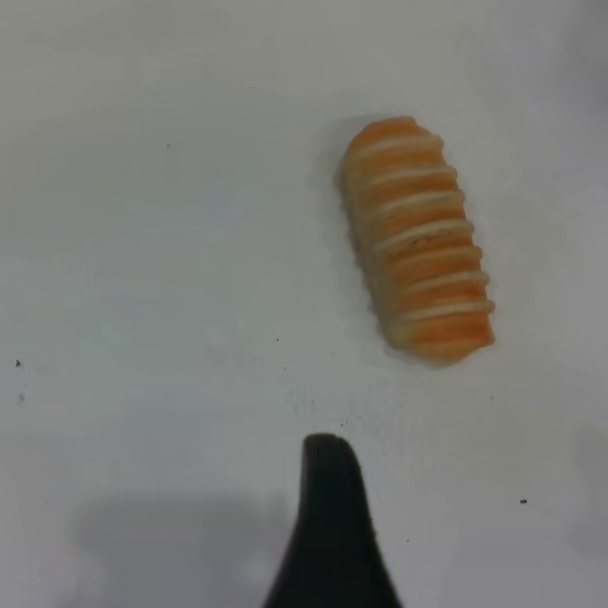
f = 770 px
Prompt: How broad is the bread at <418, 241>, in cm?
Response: 6.6

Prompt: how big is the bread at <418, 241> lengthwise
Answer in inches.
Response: 5.8

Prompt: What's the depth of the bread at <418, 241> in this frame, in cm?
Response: 43.2

